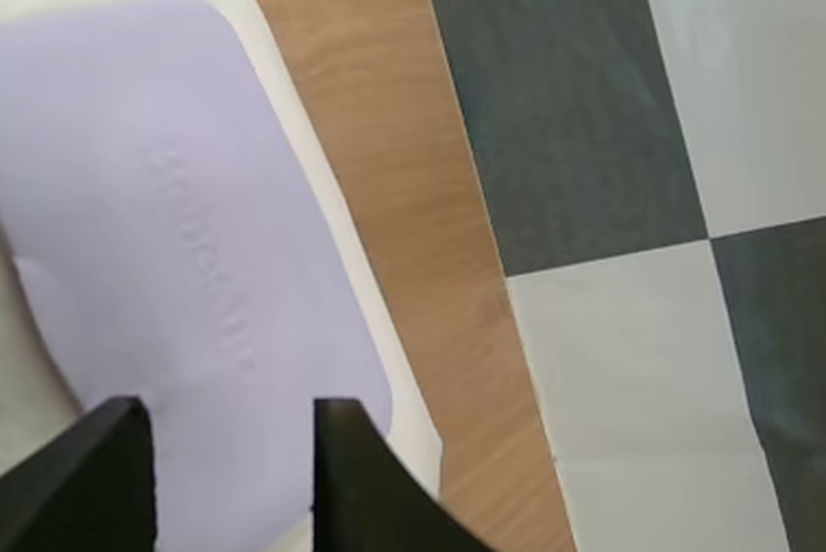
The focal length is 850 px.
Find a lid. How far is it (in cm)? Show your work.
Pixel: (173, 254)
Edges: (77, 11), (285, 532)
Span in pixels = √((285 − 77)² + (532 − 11)²) = 561 px
True span ≈ 11.1 cm
Distance = focal length × true span ÷ span in pixels = 850 × 11.1 ÷ 561 = 16.8 cm
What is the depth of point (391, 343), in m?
0.204
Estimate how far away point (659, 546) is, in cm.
32.8
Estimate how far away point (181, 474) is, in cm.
15.6
